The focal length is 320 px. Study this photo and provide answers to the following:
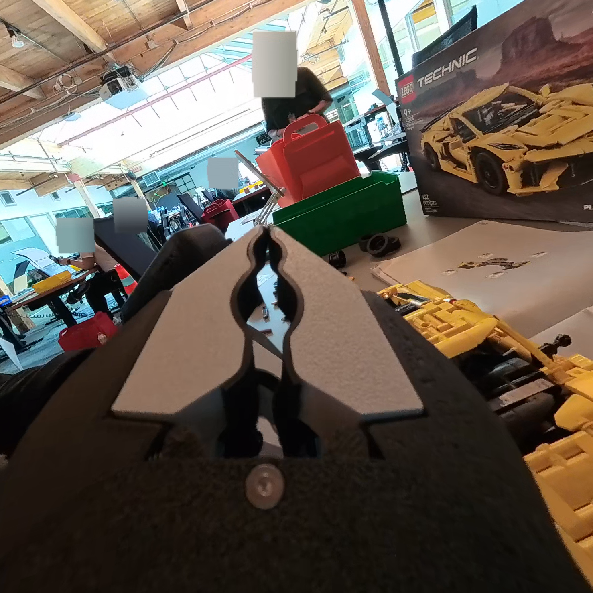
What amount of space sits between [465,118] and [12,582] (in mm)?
601

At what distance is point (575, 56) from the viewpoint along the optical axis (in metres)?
0.333

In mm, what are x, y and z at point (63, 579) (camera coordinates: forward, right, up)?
(43, -30, -35)

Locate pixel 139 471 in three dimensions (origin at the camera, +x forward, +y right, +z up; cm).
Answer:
(5.3, -2.6, -2.7)

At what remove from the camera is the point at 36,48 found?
3388 millimetres

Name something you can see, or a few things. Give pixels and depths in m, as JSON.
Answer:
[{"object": "car", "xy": [573, 462], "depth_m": 0.163}, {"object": "green bin", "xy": [344, 216], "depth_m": 0.645}]

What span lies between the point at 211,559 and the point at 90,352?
0.367 meters

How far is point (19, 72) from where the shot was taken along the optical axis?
3629 millimetres

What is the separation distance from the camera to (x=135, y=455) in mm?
58

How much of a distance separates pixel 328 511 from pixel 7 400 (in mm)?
367

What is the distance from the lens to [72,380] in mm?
68

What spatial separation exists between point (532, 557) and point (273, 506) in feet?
0.121

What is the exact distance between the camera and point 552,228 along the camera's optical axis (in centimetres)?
43.0

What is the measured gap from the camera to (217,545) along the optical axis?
4.7 centimetres

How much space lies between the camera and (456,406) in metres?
0.071
